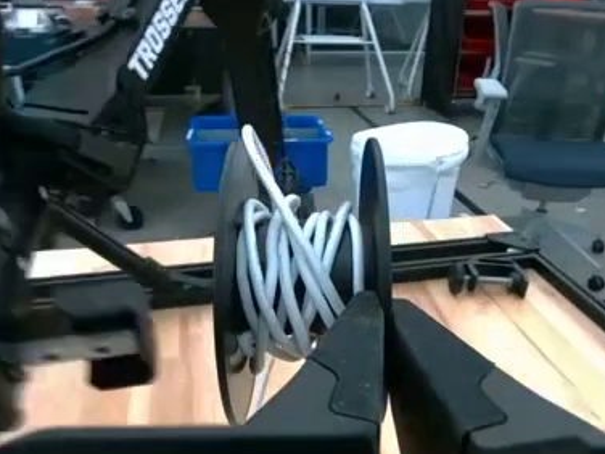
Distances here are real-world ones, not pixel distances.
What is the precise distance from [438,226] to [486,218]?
102 mm

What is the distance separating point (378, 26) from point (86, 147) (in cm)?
527.2

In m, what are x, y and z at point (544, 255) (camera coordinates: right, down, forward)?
(0.352, 0.041, 0.735)

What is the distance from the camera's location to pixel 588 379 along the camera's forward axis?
527 mm

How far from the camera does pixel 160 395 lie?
520 mm

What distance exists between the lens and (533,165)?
195.2 cm

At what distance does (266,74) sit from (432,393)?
0.489 meters

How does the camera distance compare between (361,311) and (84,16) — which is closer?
(361,311)

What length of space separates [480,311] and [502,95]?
1538 mm

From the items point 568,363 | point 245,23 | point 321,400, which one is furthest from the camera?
point 568,363

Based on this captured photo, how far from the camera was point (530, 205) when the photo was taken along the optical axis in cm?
248.9

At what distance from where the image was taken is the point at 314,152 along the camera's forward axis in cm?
203.9

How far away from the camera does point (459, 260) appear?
716 mm

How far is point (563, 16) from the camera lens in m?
2.120

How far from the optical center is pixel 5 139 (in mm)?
280

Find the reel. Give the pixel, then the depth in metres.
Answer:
(300,272), 0.125 metres

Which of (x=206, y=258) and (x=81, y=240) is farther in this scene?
(x=206, y=258)

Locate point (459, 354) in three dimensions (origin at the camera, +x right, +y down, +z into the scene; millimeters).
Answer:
(23, 19, 76)
